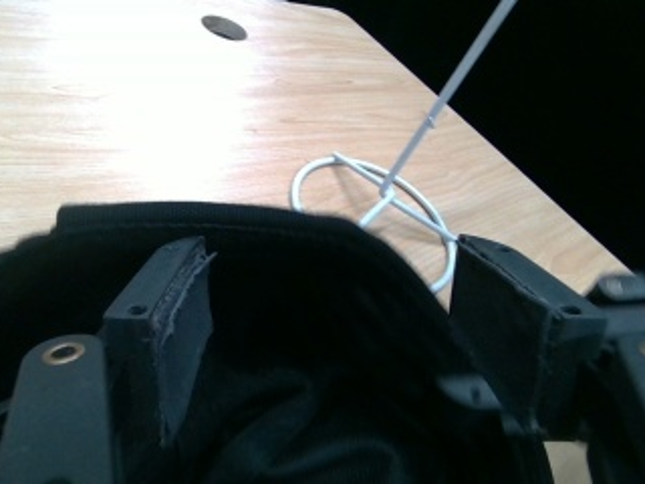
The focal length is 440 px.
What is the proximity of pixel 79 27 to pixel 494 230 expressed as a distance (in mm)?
393

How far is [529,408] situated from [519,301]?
19mm

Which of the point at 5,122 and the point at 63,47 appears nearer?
the point at 5,122

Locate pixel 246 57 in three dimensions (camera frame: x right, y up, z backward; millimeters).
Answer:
(-75, 181, -424)

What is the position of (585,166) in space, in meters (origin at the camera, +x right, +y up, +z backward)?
(0.600, 0.174, -1.054)

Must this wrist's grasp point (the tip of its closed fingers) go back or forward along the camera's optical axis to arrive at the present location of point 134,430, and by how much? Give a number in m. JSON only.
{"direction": "back", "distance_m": 0.048}

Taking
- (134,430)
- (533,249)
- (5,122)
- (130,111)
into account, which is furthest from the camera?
(533,249)

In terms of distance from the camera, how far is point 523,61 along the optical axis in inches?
43.22

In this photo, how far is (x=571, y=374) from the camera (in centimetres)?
7.9

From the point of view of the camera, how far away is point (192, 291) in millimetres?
82

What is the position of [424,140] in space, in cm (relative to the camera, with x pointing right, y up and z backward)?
(10.4, 10.5, -46.4)

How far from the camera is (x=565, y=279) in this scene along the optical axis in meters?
0.394

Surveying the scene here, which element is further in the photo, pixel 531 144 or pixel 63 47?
pixel 531 144

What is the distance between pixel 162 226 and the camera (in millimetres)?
103

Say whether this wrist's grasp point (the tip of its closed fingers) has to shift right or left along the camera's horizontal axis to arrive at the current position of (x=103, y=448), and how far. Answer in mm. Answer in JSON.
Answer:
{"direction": "left", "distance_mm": 23}

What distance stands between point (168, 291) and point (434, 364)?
0.096m

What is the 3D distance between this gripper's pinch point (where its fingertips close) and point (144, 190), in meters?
0.185

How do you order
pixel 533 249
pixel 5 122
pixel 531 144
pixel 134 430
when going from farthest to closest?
pixel 531 144, pixel 533 249, pixel 5 122, pixel 134 430

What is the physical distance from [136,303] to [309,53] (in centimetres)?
47.9

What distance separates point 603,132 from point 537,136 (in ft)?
0.461

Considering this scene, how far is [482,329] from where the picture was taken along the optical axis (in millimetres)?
96

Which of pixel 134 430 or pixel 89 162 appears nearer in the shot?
pixel 134 430

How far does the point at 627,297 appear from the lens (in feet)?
0.500

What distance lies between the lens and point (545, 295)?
0.265 feet

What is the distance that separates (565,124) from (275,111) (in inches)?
36.30

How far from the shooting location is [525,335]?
8.4 centimetres

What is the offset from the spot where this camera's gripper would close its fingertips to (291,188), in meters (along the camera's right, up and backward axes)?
(-0.023, 0.046, -0.203)
